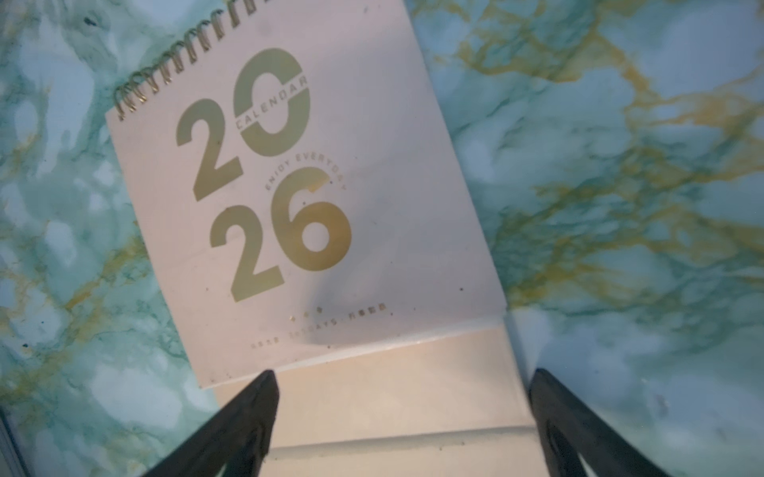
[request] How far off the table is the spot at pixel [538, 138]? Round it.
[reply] 0 centimetres.
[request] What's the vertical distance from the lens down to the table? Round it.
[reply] 10 centimetres.
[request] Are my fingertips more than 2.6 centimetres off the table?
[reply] No.
